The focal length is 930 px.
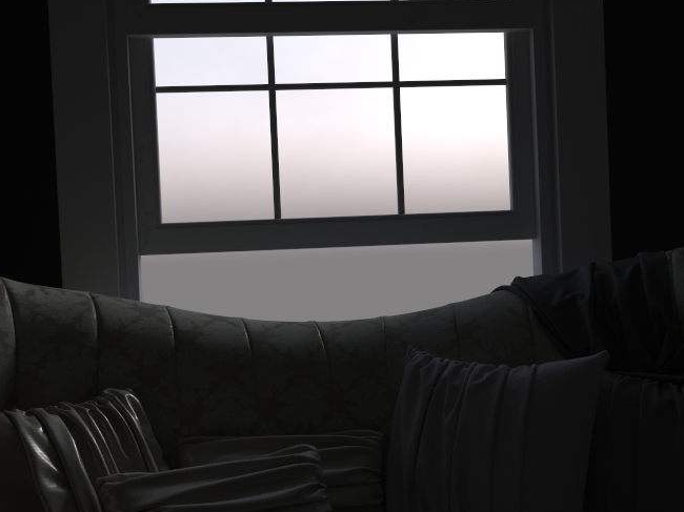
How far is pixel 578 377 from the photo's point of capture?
7.40 ft

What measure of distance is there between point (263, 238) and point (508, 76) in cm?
102

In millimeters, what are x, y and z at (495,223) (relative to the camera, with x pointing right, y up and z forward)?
(532, 113, 3244)

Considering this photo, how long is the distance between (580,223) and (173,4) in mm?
1546

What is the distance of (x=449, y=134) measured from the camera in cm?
326

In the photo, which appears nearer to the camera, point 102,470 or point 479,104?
point 102,470

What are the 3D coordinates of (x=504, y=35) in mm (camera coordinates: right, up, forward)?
(567, 769, 3275)

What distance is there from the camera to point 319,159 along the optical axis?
126 inches

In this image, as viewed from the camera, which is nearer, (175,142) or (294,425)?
(294,425)

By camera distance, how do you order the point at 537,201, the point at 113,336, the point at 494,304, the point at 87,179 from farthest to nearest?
the point at 537,201
the point at 87,179
the point at 494,304
the point at 113,336

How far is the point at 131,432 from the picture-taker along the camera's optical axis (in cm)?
226

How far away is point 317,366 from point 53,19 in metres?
1.43

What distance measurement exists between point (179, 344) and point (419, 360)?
25.7 inches

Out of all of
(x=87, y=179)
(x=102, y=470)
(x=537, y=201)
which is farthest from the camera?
(x=537, y=201)

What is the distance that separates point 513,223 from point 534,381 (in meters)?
1.07

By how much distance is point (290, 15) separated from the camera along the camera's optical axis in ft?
10.2

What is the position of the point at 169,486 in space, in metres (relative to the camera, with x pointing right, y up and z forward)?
(-0.38, -0.51, 2.06)

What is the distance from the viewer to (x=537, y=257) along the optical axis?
3.25m

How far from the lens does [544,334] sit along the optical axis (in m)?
2.59

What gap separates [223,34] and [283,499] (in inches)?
65.6

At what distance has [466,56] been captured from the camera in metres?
3.27

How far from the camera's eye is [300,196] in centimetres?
320

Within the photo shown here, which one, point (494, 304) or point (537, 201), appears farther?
point (537, 201)
